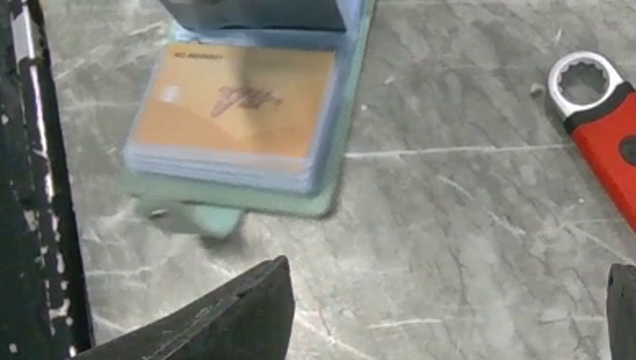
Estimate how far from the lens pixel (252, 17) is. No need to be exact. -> Looks like 35 centimeters.
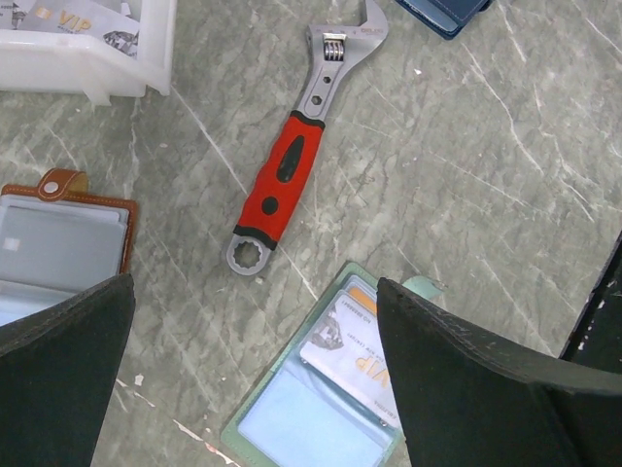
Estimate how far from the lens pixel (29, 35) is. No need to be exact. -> Looks like 24 centimeters.
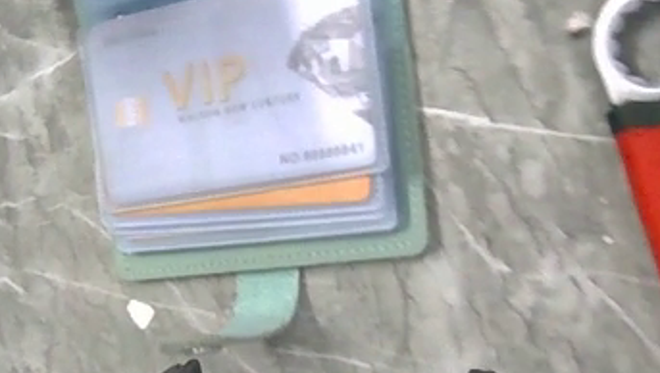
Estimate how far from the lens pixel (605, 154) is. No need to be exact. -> Looks like 22 centimeters.
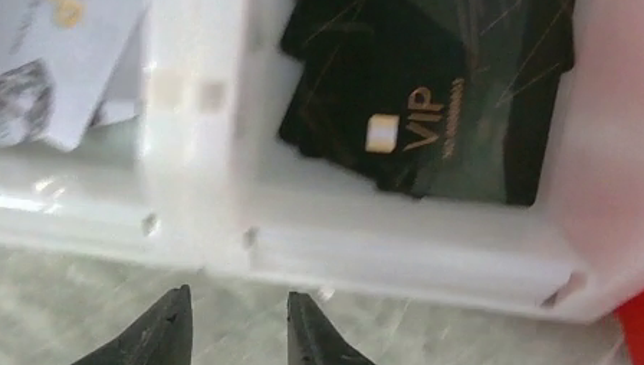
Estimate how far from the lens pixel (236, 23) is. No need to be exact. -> Looks like 14 centimeters.
